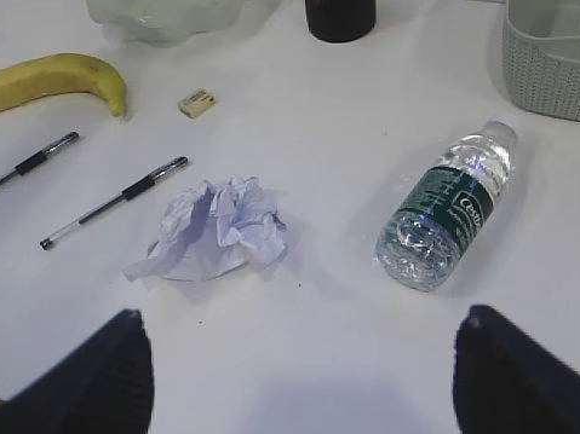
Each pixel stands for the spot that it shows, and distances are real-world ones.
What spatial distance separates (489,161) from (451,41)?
0.228 m

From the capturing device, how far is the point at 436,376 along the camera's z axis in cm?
41.7

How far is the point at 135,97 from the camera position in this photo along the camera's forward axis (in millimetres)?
655

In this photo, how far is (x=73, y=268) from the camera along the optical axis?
0.524m

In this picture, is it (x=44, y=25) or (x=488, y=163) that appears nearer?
(x=488, y=163)

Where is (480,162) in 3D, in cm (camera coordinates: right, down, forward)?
(14.9, -4.3, 46.0)

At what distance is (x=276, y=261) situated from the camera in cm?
49.6

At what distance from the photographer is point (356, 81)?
61.9cm

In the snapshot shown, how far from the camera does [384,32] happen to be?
0.664 meters

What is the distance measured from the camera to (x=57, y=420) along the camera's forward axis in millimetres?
80

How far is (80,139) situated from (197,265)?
22.6cm

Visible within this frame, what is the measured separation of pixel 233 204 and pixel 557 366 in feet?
1.237

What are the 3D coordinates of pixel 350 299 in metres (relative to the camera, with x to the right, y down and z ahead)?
(0.047, 0.064, 0.464)

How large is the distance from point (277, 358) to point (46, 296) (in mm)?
210

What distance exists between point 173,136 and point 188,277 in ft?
0.584

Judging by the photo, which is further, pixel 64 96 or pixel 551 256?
pixel 64 96

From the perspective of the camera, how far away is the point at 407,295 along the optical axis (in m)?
0.459

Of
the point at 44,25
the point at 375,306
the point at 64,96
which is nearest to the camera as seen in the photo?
the point at 375,306

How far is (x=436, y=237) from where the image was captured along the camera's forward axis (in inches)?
16.64

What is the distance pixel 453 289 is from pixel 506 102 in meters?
0.219

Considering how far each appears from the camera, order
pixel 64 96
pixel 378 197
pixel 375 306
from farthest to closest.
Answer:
pixel 64 96 > pixel 378 197 > pixel 375 306

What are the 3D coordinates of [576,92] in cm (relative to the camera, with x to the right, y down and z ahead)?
(24.7, -10.7, 50.5)

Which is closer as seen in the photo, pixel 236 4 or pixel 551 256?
pixel 551 256
